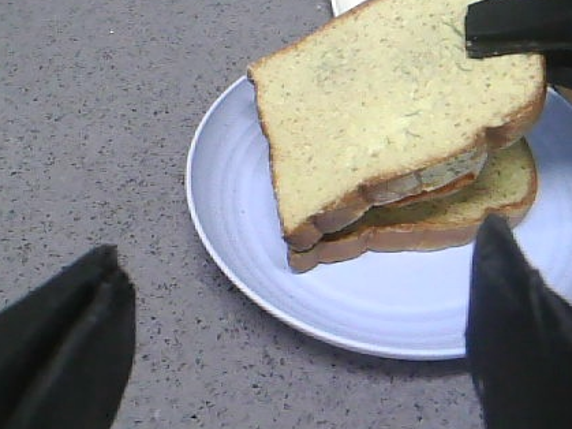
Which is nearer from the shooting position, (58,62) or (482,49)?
(482,49)

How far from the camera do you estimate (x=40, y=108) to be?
43.2 centimetres

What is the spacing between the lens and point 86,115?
1.404 feet

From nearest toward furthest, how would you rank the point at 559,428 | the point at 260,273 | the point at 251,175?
the point at 559,428 < the point at 260,273 < the point at 251,175

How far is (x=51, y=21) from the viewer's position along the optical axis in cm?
49.6

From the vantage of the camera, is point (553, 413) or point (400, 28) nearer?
point (553, 413)

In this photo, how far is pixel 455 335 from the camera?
1.017 feet

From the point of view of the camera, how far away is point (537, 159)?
0.381 m

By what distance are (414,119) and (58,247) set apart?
7.71 inches

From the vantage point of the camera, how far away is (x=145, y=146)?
16.11 inches

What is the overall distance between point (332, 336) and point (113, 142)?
0.196 m

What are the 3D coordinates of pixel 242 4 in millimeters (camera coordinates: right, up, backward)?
(-34, 162, -508)

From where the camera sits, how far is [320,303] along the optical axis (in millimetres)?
329

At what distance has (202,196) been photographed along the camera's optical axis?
352mm

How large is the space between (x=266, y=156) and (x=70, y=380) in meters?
0.306

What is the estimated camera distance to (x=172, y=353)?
0.319 m

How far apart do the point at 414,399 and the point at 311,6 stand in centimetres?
31.6

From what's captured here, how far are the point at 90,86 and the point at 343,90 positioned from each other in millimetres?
196

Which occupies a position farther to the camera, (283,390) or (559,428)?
(283,390)

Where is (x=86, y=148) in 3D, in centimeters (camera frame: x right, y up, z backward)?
(-12.0, 4.0, -40.9)

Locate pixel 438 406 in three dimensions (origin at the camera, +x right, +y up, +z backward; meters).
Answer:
(0.067, -0.083, -0.301)

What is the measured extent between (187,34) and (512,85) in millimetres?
269

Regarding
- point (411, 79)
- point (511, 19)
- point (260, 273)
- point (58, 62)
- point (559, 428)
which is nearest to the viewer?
point (559, 428)
